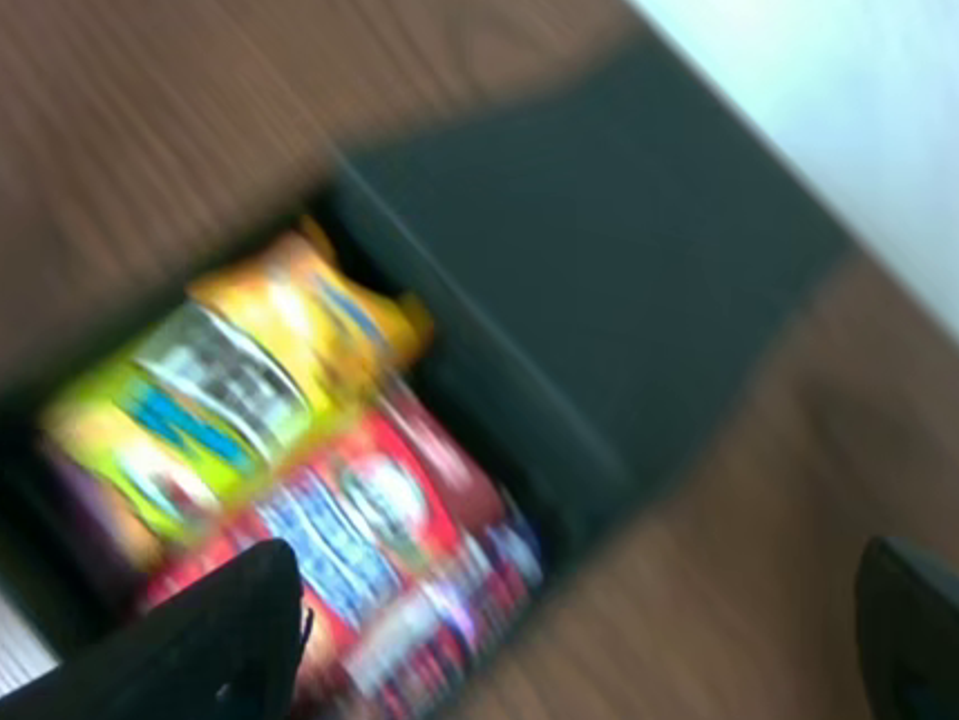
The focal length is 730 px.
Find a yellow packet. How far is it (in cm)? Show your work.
Location: (182, 421)
Edge pixels: (86, 502), (352, 283)
Apparent size = sqrt((352 - 86)^2 + (502 - 283)^2) = 345 px
Actual size: about 13.3 cm
Depth = focal length * actual size / apparent size = 730 * 13.3 / 345 = 28.1 cm
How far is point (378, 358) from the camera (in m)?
0.31
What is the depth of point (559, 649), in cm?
34.0
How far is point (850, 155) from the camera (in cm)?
44.5
